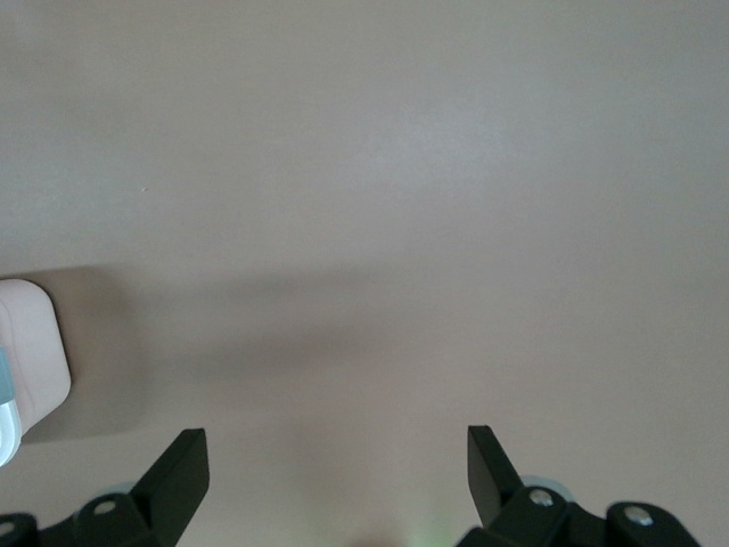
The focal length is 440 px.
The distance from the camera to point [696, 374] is 62.4 cm.
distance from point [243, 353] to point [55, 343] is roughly 25.8 cm
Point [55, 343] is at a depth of 60.8 cm.
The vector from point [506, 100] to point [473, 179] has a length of 10.8 cm.
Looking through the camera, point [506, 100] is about 56.8 cm away.
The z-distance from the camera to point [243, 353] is 63.4 cm.
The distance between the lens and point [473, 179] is 58.6 cm.
